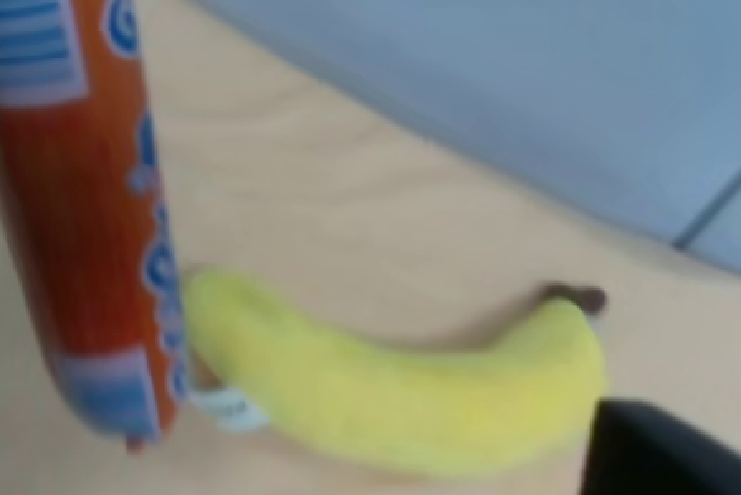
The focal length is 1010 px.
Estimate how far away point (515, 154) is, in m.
0.485
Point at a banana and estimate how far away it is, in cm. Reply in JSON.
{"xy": [424, 413], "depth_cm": 36.2}
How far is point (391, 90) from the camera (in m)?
0.502
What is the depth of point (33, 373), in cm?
40.6
